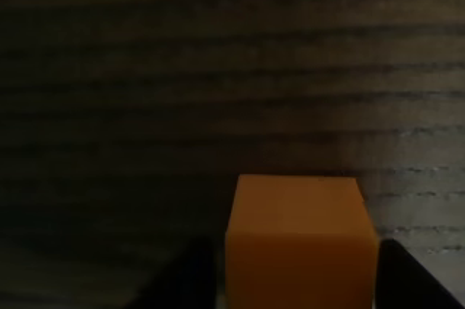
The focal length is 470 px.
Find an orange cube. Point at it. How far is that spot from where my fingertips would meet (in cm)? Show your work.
Where the fingertips would meet: at (291, 266), depth ≈ 9.6 cm
Orange cube: at (302, 242), depth ≈ 7.7 cm
Ahead = object depth - fingertip depth = 7.7 - 9.6 = -1.9 cm
Right of the fingertips ≈ 0.2 cm
Down from the fingertips ≈ -1.1 cm
Total distance = √(ahead² + right² + down²) = √((-1.9)² + 0.2² + (-1.1)²) = 2.2 cm
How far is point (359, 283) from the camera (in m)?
0.079
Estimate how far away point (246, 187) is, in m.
0.096
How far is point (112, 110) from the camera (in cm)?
10.0
